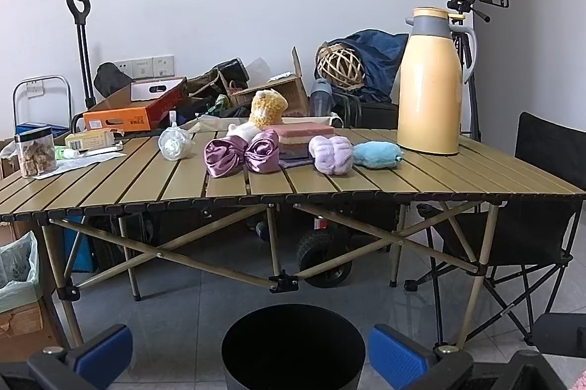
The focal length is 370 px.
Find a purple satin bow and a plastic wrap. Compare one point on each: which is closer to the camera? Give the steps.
Purple satin bow: at (224, 157), depth ~ 55.0 cm
Plastic wrap: at (15, 268), depth ~ 74.3 cm
Comparison: 55.0 < 74.3
Answer: purple satin bow
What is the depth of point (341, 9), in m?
1.302
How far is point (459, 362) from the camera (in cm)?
8.4
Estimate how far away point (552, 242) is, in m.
0.705
